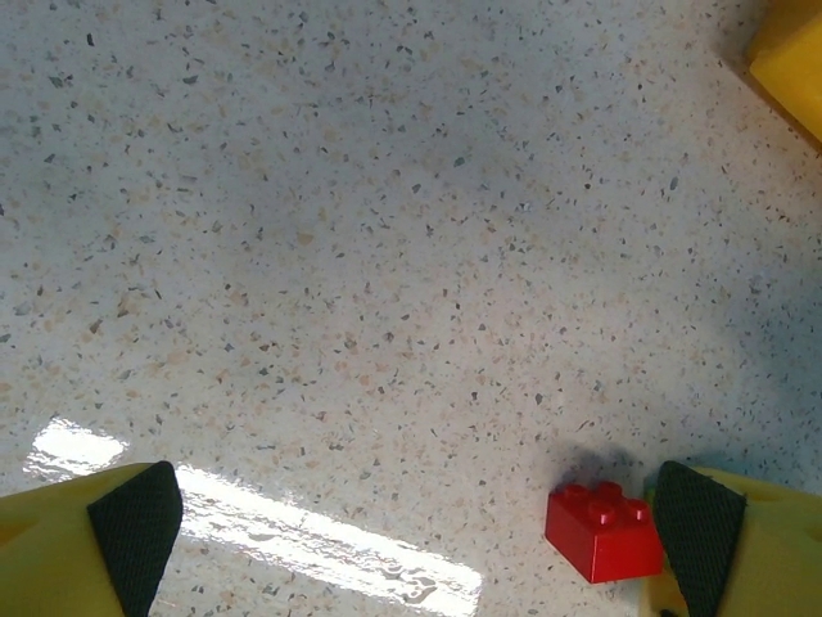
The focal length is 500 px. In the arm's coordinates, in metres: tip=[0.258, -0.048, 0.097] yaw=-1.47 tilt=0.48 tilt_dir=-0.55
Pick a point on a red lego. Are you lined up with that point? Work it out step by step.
Red lego: pixel (600, 530)
Going straight down, the gripper lands at: (343, 382)
Offset right in the picture ≈ 0.087 m
Offset up in the picture ≈ -0.053 m
Picture right, in the arm's axes = (cos(yaw), sin(yaw)) = (cos(-1.47), sin(-1.47)) = (0.101, -0.995)
Picture up, in the arm's axes = (-sin(yaw), cos(yaw)) = (0.995, 0.101)
Move = offset right × picture right + offset up × picture up = 0.087 × (0.101, -0.995) + (-0.053) × (0.995, 0.101) = (-0.044, -0.092) m
Target = tip + move = (0.258, -0.048) + (-0.044, -0.092) = (0.214, -0.140) m
Length of the move = √((-0.044)² + (-0.092)²) = 0.102 m
Lined up (within 0.02 m)? 0.102 ≥ 0.02, so no
